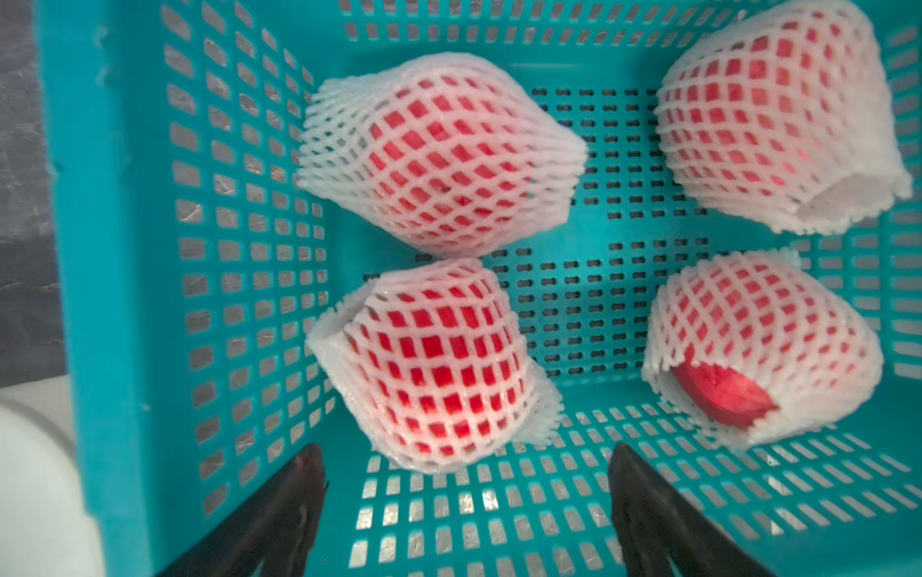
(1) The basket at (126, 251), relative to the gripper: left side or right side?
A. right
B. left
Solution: B.
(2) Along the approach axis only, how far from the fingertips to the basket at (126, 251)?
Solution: 1.2 cm
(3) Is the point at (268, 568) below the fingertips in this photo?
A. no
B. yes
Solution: B.
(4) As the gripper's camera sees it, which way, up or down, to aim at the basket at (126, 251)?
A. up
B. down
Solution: A.
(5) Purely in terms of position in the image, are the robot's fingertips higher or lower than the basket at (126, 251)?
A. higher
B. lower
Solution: B.
